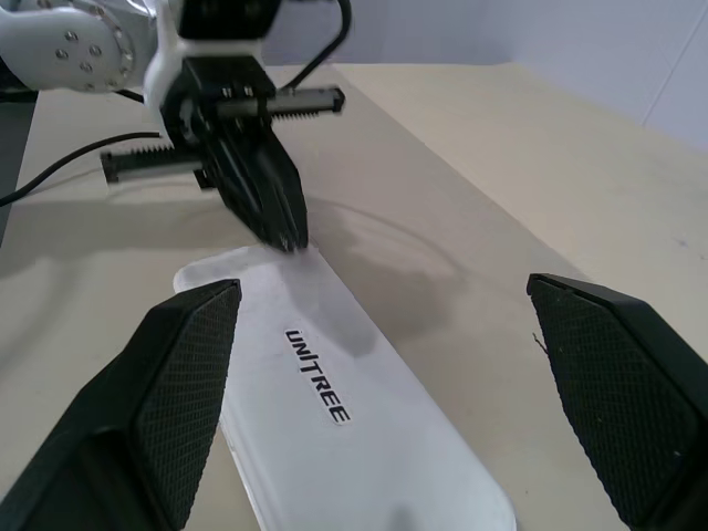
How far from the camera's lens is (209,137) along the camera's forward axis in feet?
0.623

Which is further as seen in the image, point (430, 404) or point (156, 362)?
point (430, 404)

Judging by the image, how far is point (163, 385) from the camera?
63 millimetres

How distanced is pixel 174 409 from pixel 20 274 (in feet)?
0.917

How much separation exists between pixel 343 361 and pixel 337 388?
0.017 meters

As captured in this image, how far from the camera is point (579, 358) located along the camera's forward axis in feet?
0.266

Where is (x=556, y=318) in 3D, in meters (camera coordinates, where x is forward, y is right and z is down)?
(0.091, 0.044, 0.011)

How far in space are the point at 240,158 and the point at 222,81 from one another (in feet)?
0.117

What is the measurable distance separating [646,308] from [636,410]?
0.019m

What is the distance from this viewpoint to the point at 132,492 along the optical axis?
0.199 ft

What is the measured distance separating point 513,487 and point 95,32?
318 millimetres

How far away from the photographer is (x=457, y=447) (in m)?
0.211

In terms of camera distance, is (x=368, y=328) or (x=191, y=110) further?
(x=368, y=328)

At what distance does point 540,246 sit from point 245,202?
0.936 ft

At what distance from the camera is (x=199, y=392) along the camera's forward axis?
0.077 meters

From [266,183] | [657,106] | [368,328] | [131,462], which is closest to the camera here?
[131,462]

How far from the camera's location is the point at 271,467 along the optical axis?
7.76 inches

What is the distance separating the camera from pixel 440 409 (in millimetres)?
226

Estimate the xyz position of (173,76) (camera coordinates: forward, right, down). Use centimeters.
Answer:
(19.6, -7.9, -8.5)

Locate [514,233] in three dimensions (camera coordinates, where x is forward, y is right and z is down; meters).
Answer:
(0.385, 0.149, -0.027)

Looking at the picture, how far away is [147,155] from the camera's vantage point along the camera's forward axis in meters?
0.214

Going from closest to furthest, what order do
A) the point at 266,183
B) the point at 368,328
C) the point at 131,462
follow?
1. the point at 131,462
2. the point at 266,183
3. the point at 368,328

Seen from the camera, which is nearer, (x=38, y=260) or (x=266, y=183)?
(x=266, y=183)
